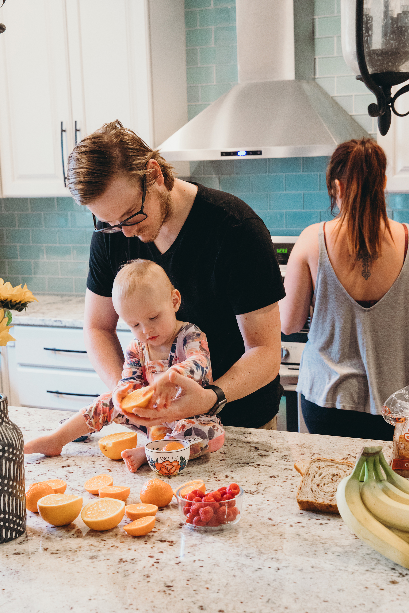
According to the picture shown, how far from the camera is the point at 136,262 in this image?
5.79ft

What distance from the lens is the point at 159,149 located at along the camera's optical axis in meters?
2.72

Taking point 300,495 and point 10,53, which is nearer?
point 300,495

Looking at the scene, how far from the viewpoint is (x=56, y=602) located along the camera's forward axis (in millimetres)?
1032

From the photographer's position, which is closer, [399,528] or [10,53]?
[399,528]

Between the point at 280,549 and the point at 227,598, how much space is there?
6.6 inches

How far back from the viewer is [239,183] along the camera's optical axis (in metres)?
3.62

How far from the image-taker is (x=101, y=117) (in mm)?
3388

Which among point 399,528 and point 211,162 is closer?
point 399,528

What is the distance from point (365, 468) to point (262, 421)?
76 centimetres

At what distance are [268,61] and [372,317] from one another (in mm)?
1546

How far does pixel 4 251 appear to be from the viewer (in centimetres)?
415

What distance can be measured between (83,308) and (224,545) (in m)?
2.56

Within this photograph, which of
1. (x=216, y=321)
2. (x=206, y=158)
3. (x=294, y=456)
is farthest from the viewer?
(x=206, y=158)

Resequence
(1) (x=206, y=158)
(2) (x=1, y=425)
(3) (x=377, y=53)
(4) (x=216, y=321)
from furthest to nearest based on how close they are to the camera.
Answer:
(1) (x=206, y=158), (4) (x=216, y=321), (2) (x=1, y=425), (3) (x=377, y=53)

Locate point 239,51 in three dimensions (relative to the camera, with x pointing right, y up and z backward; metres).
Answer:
(0.16, 1.19, -3.28)

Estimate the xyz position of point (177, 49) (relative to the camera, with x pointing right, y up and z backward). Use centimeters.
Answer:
(-14, 131, -356)

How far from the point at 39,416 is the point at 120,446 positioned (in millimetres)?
444

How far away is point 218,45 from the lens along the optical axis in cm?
360

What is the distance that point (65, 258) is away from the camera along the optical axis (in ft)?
13.1

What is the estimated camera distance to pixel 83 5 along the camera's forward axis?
3312 millimetres

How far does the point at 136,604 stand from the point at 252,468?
55 centimetres

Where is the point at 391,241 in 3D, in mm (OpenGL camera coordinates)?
(594, 205, -2225)
